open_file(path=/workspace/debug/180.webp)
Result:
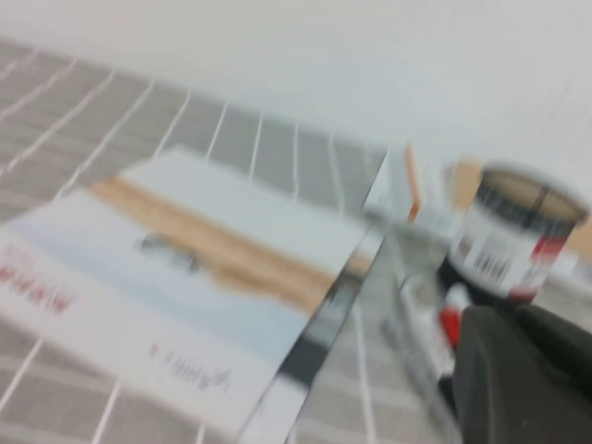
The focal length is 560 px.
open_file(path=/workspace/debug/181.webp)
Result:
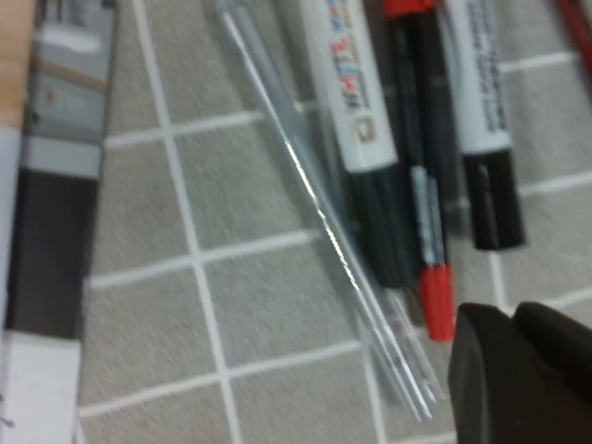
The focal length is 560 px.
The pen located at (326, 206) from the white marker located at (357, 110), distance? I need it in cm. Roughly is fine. About 3 cm.
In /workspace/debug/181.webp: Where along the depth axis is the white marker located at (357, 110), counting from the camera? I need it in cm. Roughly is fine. About 16 cm.
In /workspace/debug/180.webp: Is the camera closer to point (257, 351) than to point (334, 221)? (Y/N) Y.
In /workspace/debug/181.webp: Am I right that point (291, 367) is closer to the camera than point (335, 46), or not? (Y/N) N.
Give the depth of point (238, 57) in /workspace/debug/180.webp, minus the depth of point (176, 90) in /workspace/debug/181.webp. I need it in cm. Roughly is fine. 57 cm.
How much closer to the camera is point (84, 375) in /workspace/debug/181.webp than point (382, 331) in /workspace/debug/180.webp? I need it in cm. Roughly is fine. 23 cm.
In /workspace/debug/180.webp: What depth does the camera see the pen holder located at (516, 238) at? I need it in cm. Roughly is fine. About 45 cm.
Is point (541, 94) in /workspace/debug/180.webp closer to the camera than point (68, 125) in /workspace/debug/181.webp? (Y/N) N.
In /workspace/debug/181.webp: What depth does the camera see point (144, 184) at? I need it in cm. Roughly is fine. About 17 cm.
